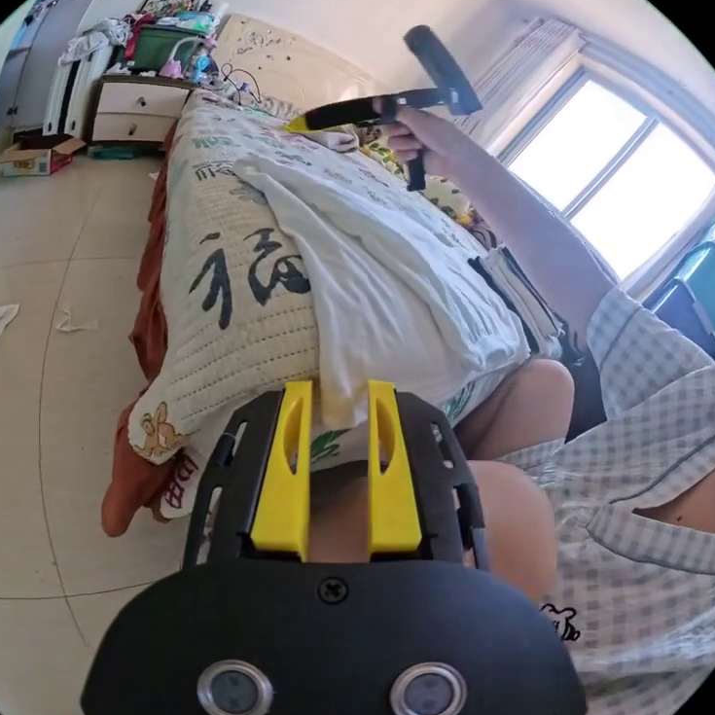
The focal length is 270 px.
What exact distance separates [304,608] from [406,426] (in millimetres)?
67

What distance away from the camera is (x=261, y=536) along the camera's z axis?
0.186 ft

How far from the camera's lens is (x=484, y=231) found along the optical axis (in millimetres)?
1737

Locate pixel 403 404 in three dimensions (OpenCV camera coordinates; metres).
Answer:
(0.018, 0.018, 0.106)

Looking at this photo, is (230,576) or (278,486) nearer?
(230,576)

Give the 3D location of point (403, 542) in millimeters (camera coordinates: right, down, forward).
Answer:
(12, 46, 58)

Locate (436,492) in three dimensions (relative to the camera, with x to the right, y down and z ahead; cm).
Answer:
(2.3, 3.8, 7.1)

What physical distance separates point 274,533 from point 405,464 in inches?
1.72

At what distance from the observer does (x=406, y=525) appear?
0.062m

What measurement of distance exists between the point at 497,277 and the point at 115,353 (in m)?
1.137

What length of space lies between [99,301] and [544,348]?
4.343ft

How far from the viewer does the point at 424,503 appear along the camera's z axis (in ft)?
0.223

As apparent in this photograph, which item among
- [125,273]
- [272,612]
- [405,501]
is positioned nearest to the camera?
[272,612]

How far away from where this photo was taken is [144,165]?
1.081m

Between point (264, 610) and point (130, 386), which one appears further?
point (130, 386)

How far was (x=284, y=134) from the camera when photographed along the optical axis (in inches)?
31.72

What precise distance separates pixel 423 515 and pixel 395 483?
0.013 m

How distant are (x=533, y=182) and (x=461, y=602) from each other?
9.437 feet

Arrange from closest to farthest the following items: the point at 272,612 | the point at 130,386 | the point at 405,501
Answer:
the point at 272,612, the point at 405,501, the point at 130,386

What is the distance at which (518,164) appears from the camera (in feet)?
6.299

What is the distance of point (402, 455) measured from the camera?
0.083m

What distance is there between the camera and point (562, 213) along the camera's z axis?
170.6cm

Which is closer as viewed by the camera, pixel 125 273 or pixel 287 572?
pixel 287 572
